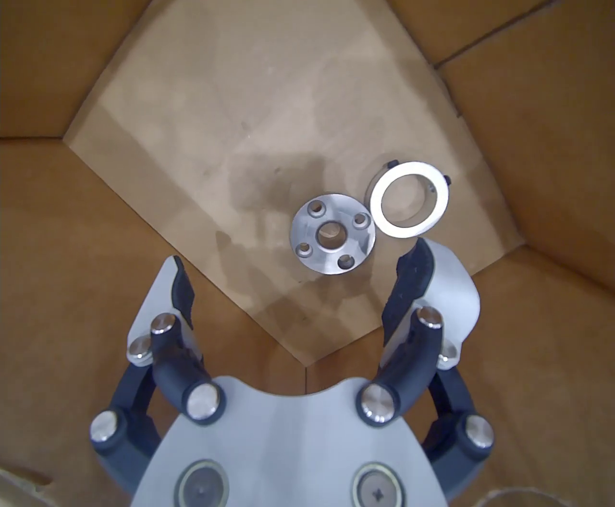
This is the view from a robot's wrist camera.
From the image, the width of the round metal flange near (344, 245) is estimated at 5.6 cm.
